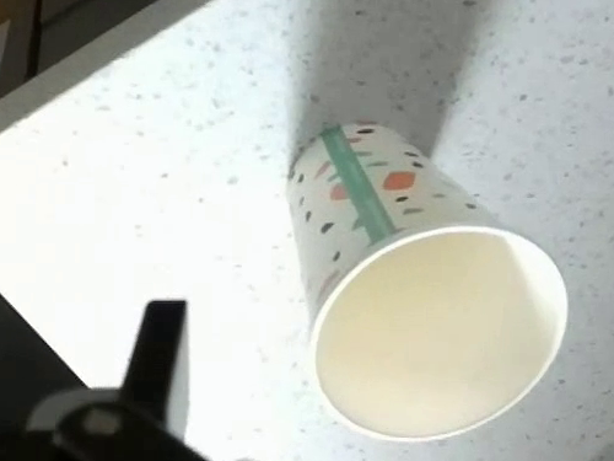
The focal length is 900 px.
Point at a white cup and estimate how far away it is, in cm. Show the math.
Pixel: (434, 290)
Endpoints: (292, 213), (520, 398)
Size in the image = sqrt((520 - 292)**2 + (398 - 213)**2) = 294 px
Actual size ~ 10.5 cm
Depth = focal length * actual size / size in the image = 900 * 10.5 / 294 = 32.1 cm
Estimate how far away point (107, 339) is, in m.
0.405
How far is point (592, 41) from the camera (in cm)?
37.3
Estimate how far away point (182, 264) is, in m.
0.392
